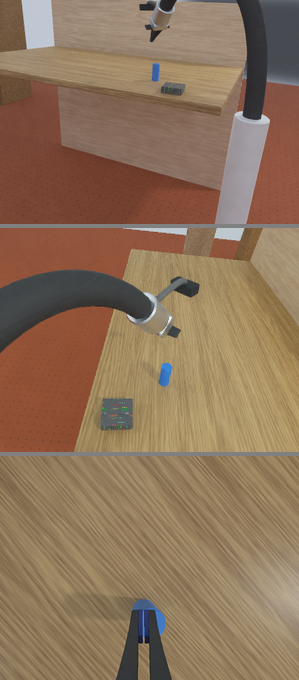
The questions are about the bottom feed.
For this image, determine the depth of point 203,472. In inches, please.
11.2 in

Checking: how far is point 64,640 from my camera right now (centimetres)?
25.8 cm

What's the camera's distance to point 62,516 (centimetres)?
26.1 cm

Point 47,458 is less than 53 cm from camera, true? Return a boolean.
True

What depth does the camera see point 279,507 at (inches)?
11.7 in

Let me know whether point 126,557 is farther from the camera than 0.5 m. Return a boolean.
False

